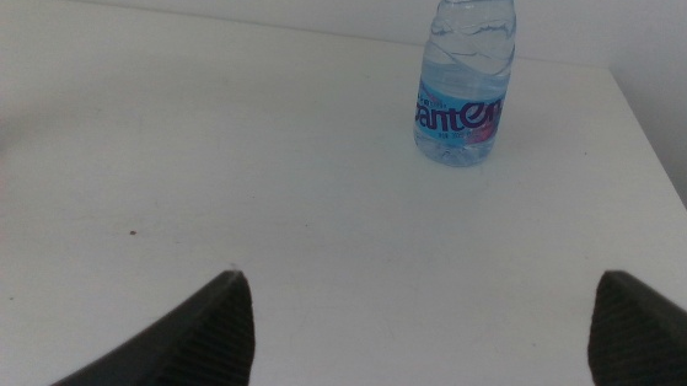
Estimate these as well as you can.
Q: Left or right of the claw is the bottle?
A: right
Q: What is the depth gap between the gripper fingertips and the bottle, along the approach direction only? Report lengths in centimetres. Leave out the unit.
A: 28.9
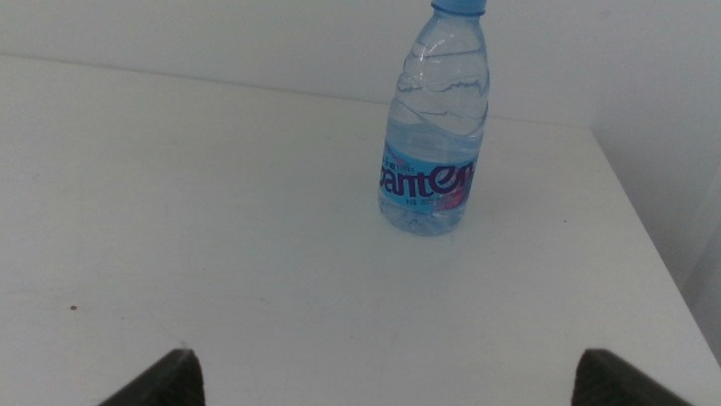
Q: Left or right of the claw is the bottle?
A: right
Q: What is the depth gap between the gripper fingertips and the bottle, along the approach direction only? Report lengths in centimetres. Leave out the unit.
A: 28.9
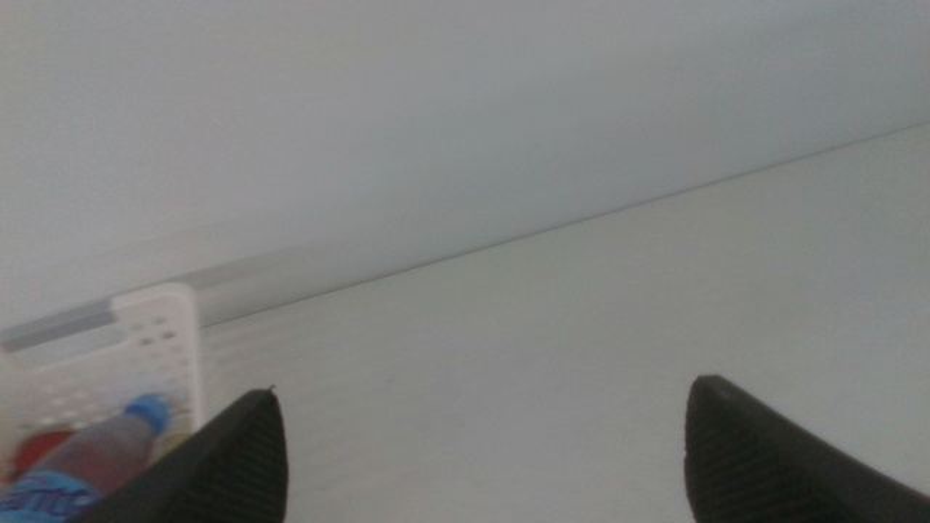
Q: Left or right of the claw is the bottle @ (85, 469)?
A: left
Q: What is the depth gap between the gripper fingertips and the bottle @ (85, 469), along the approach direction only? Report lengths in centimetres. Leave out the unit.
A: 23.9
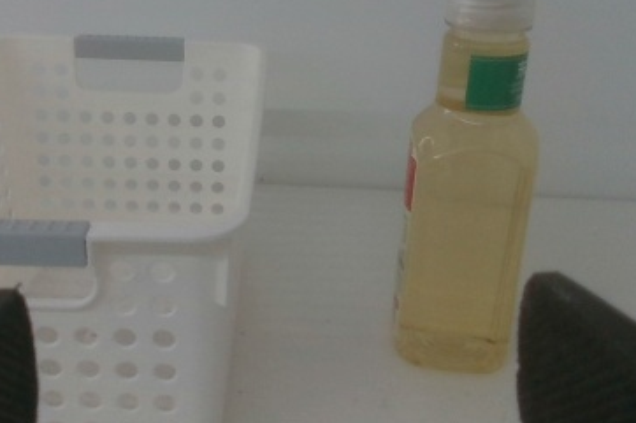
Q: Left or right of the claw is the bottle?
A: right
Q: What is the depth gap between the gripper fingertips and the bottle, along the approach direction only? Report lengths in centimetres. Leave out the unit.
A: 24.5
